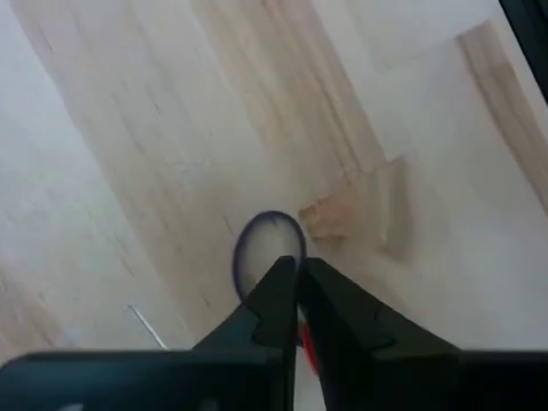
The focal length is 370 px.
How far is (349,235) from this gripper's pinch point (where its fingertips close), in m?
0.019

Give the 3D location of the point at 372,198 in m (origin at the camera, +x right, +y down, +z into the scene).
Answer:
(0.030, -0.002, 0.114)

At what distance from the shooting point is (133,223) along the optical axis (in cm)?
10.0

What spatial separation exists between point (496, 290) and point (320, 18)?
0.342 feet

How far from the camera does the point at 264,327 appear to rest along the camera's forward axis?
0.212ft

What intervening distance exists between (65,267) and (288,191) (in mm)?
64

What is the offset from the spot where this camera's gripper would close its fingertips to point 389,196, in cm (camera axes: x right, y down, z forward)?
(2.8, -2.3, 0.6)

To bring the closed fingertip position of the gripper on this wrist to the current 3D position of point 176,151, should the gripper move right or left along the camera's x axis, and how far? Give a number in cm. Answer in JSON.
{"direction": "left", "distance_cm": 3.6}

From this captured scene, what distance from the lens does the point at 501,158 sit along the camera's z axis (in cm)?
12.4

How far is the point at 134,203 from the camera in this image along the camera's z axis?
10.0 centimetres

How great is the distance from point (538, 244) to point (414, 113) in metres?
0.063

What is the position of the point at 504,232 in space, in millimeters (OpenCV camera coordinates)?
(77, 9, 124)

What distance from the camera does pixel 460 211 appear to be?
12.0cm

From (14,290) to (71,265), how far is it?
0.60 inches

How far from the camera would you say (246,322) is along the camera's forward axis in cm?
6.6

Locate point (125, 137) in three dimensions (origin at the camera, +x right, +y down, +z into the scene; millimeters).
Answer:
(-41, -19, 100)

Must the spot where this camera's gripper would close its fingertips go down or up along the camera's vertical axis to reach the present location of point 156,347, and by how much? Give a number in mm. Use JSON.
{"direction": "down", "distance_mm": 19}

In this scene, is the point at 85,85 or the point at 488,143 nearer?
the point at 85,85

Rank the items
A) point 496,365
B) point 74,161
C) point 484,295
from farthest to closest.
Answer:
point 484,295 → point 74,161 → point 496,365

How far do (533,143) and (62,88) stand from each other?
0.149 meters

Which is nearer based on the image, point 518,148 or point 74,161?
point 74,161

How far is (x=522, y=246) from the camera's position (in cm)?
12.5

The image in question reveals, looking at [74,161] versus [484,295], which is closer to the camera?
[74,161]

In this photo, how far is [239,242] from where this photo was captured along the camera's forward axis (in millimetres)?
106

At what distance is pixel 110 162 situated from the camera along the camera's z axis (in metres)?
0.099

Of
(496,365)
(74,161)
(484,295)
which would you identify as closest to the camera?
(496,365)

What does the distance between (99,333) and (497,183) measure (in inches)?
5.14
